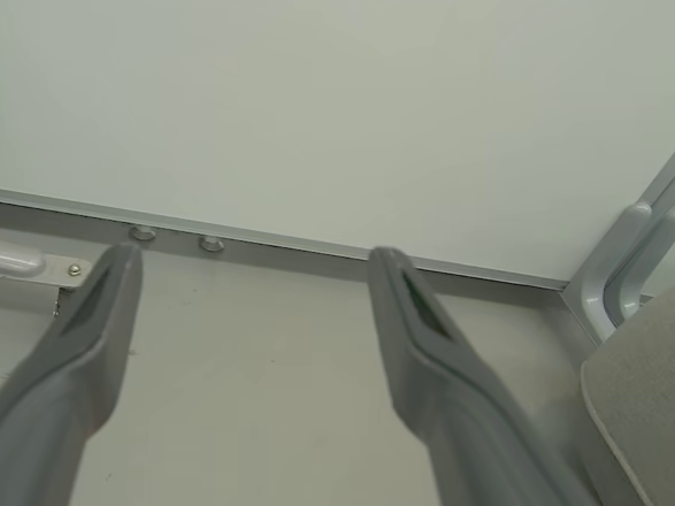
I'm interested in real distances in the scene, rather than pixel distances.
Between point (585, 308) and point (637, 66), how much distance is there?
1.177 ft

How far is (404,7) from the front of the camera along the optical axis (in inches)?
23.86

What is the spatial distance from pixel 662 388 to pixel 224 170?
0.516m

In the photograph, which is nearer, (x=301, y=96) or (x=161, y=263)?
(x=301, y=96)

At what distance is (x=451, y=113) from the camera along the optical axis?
2.307 ft

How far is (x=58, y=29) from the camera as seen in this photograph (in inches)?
21.13

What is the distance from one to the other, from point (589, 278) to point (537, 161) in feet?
0.782

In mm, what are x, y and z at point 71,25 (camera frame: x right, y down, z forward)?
(-275, -239, 539)

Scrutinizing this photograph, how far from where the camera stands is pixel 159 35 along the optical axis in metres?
0.566

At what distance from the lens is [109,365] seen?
0.086m

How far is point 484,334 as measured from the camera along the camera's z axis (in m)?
0.887

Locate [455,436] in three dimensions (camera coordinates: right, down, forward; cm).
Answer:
(1.5, 2.4, 7.8)

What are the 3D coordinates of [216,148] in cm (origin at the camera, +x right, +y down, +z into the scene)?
(-14.6, -12.8, 66.9)

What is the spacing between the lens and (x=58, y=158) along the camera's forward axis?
2.071 feet

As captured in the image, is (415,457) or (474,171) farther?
(474,171)

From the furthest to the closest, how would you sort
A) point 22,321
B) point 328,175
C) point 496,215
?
point 496,215, point 328,175, point 22,321

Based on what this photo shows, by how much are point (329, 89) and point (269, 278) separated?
0.984ft

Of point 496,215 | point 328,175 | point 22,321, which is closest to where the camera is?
point 22,321

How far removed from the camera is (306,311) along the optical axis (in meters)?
0.799

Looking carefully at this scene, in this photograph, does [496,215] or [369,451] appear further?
[496,215]

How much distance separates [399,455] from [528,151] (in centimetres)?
41.3

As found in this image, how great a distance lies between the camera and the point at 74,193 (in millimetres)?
668

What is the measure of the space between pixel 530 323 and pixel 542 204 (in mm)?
218
